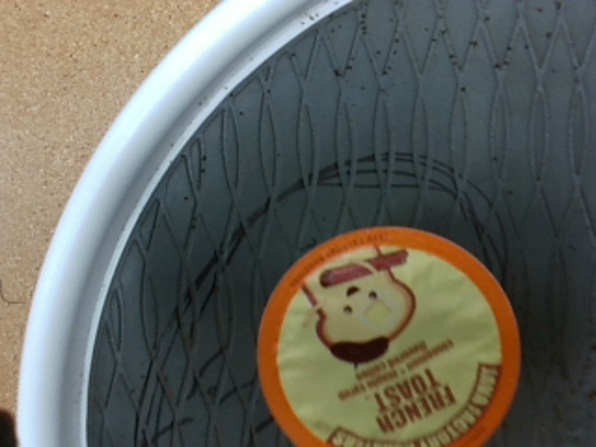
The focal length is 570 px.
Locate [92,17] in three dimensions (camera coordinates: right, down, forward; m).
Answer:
(-0.121, -0.115, 0.321)

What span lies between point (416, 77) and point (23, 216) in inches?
10.78

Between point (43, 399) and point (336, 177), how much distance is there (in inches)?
3.86

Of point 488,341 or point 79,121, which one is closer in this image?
point 488,341

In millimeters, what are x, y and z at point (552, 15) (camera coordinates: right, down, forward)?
(61, -52, 143)

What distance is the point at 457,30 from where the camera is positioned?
14.5cm

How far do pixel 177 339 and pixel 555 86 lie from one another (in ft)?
0.394

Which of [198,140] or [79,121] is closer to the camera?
[198,140]

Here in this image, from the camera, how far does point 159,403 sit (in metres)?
0.160

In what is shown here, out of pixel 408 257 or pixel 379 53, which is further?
pixel 379 53

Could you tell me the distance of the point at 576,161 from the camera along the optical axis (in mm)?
148

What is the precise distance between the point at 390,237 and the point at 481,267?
1.8cm

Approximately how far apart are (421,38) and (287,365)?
8.8 centimetres

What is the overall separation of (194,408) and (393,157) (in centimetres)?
8.8

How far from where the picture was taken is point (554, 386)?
0.155 m

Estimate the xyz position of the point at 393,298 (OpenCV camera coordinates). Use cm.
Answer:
(1.6, 1.5, 10.9)

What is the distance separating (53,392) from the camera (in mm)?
154

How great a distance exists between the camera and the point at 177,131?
0.148m

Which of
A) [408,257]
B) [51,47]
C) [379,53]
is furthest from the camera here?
[51,47]

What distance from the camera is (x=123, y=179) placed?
0.145 m

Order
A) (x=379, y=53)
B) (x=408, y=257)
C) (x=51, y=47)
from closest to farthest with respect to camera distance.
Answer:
(x=408, y=257)
(x=379, y=53)
(x=51, y=47)

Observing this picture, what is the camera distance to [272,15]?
0.139m

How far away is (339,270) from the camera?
109 mm
